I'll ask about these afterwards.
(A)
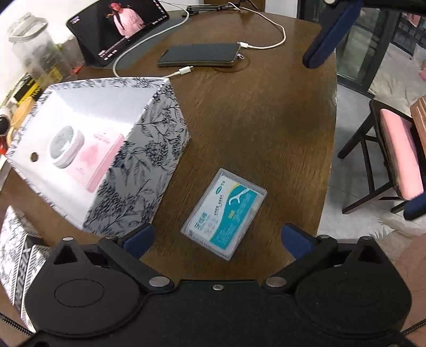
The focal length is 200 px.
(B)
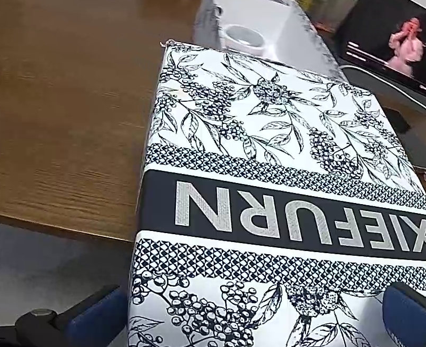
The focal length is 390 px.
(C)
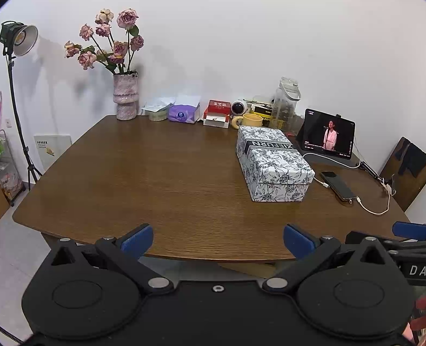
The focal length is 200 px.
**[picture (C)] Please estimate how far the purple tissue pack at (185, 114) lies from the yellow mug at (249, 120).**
The distance is about 26.2 cm.

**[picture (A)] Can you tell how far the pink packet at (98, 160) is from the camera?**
Looks like 25.3 cm.

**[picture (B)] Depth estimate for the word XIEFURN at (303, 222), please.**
The depth is 14.7 cm.

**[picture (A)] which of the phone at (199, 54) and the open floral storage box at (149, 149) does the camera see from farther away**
My answer is the phone.

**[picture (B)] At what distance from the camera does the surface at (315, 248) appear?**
I'd say 14.1 cm.

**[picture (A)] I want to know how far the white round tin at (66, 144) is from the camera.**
Depth: 25.8 cm.

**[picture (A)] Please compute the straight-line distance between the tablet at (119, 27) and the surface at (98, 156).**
Estimated: 39.8 cm.

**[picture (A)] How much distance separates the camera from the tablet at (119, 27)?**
Its depth is about 37.3 cm.

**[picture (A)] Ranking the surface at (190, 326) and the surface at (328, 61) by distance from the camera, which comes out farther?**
That's the surface at (328, 61).

